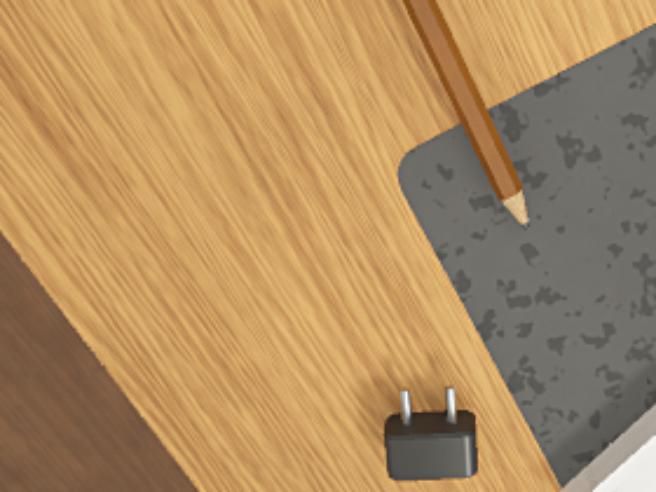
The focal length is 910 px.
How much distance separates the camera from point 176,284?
1.269 ft

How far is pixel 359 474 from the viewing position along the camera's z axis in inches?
15.98

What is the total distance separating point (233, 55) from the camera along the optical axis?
1.165 ft

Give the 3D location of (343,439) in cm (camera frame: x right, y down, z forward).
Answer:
(0.6, 8.6, 40.1)

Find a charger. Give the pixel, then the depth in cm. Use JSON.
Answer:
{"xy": [429, 441], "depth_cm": 37.0}

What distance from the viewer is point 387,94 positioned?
352 millimetres

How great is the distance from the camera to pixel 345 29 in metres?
0.35

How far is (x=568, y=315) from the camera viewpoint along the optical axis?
0.37 m

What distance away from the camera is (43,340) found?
1470mm

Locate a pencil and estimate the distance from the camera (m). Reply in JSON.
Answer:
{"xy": [443, 52], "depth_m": 0.334}

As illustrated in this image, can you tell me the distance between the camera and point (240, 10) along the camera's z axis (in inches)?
13.78
